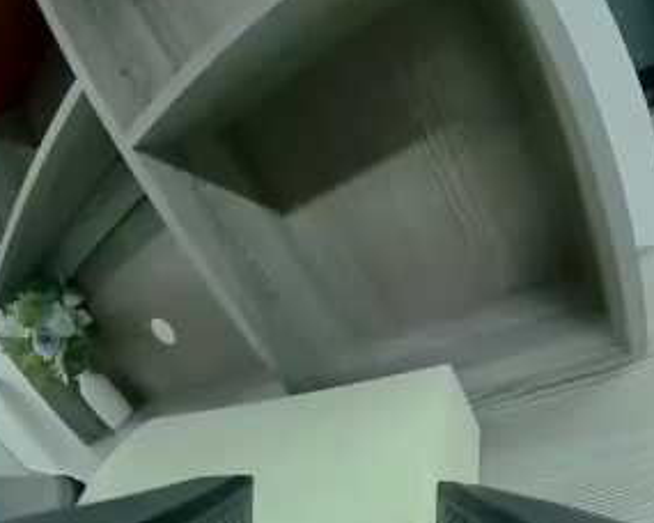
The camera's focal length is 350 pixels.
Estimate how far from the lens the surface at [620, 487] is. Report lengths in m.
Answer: 0.109 meters.
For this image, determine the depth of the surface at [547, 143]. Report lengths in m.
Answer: Roughly 0.232 meters.
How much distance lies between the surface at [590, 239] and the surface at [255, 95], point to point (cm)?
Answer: About 29.0 centimeters, straight-line.
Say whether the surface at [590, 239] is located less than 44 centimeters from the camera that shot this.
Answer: yes
